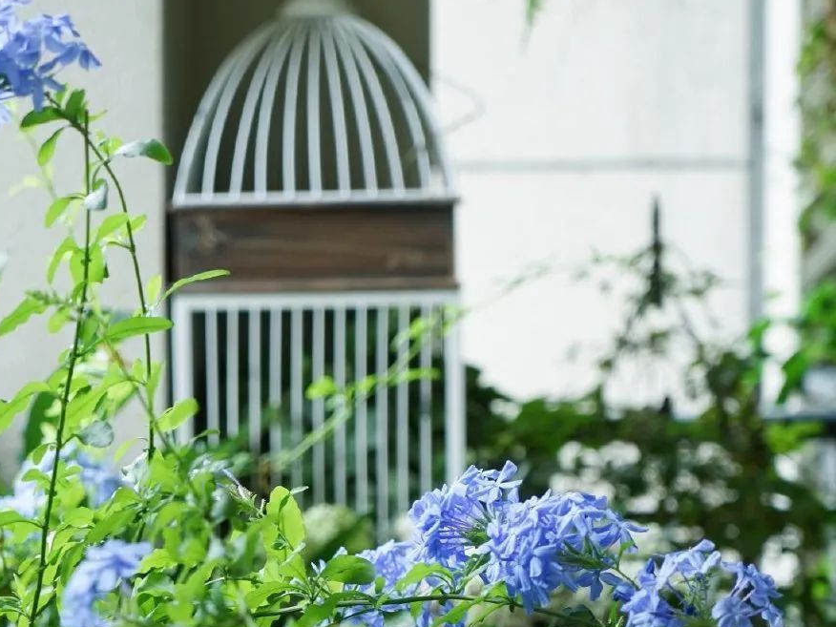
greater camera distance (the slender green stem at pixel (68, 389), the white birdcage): white birdcage
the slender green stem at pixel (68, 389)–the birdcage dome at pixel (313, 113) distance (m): 1.16
